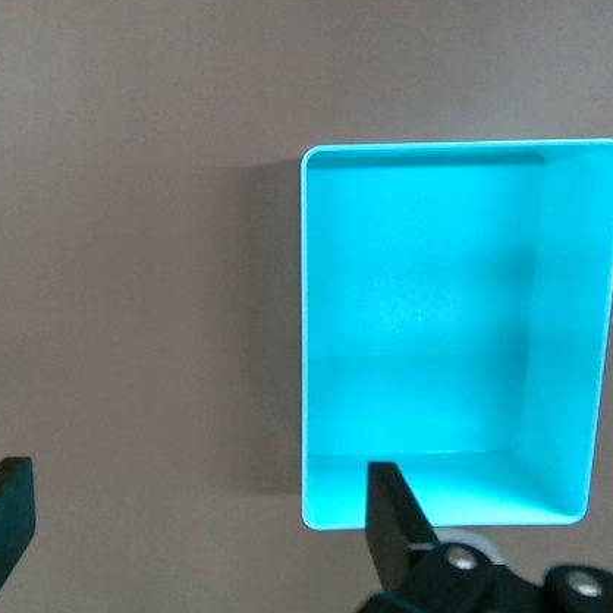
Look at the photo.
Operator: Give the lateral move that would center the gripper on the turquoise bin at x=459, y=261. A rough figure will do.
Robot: right: 218 millimeters
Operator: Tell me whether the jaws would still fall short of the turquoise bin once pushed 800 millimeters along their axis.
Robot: no
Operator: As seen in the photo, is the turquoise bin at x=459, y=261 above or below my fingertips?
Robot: above
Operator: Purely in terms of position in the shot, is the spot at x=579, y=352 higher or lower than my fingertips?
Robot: higher
